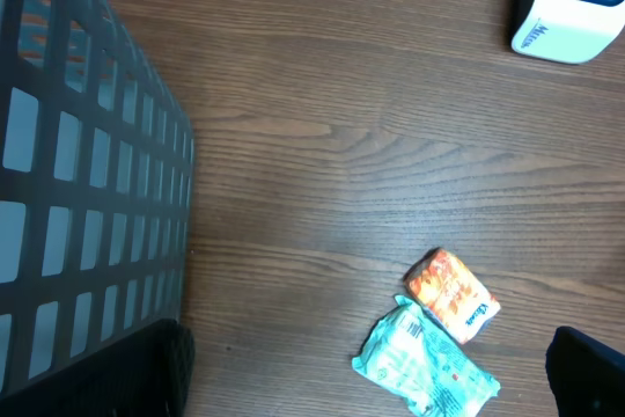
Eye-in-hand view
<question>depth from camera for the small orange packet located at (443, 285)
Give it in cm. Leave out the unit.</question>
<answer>33.8</answer>
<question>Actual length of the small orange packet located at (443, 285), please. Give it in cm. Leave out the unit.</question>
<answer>8.0</answer>
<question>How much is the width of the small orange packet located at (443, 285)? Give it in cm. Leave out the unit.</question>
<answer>5.1</answer>
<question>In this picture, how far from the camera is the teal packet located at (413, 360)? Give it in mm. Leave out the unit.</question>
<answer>336</answer>
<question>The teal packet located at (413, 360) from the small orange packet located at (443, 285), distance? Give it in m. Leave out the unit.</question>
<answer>0.072</answer>
